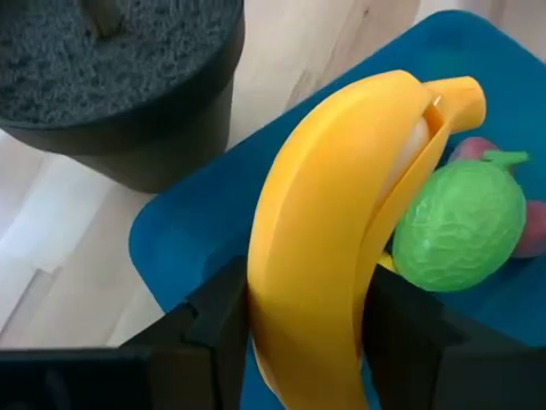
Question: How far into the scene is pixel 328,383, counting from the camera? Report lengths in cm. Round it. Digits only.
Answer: 9

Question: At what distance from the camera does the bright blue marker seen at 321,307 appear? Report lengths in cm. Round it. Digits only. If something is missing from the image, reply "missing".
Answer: missing

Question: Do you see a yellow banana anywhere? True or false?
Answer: True.

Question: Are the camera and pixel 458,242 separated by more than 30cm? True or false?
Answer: False.

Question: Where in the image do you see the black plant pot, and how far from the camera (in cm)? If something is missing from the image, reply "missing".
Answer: 93,84, 14cm

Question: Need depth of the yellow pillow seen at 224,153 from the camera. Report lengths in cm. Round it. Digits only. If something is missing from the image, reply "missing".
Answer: missing

